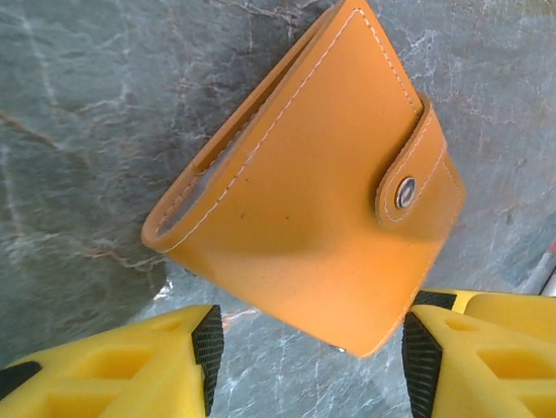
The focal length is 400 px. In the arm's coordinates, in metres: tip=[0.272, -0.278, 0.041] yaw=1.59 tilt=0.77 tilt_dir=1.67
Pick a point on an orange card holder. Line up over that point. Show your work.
Orange card holder: at (312, 204)
Going straight down, the gripper lands at: (274, 295)
Offset right in the picture ≈ 0.012 m
Offset up in the picture ≈ 0.023 m
Picture right, in the arm's axes = (cos(yaw), sin(yaw)) = (cos(1.59), sin(1.59)) = (-0.019, 1.000)
Picture up, in the arm's axes = (-sin(yaw), cos(yaw)) = (-1.000, -0.019)
Move = offset right * picture right + offset up * picture up = 0.012 * (-0.019, 1.000) + 0.023 * (-1.000, -0.019) = (-0.023, 0.012) m
Goal = tip + move = (0.272, -0.278) + (-0.023, 0.012) = (0.249, -0.266) m
Length of the move = sqrt((-0.023)^2 + 0.012^2) = 0.026 m
Already lined up (within 0.02 m)? 0.026 >= 0.02, so no
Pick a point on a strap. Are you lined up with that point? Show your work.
Strap: at (409, 175)
Going straight down, the gripper lands at: (274, 295)
Offset right in the picture ≈ 0.047 m
Offset up in the picture ≈ 0.022 m
Picture right, in the arm's axes = (cos(yaw), sin(yaw)) = (cos(1.59), sin(1.59)) = (-0.019, 1.000)
Picture up, in the arm's axes = (-sin(yaw), cos(yaw)) = (-1.000, -0.019)
Move = offset right * picture right + offset up * picture up = 0.047 * (-0.019, 1.000) + 0.022 * (-1.000, -0.019) = (-0.023, 0.047) m
Goal = tip + move = (0.272, -0.278) + (-0.023, 0.047) = (0.249, -0.231) m
Length of the move = sqrt((-0.023)^2 + 0.047^2) = 0.052 m
Lined up (within 0.02 m)? 0.052 >= 0.02, so no
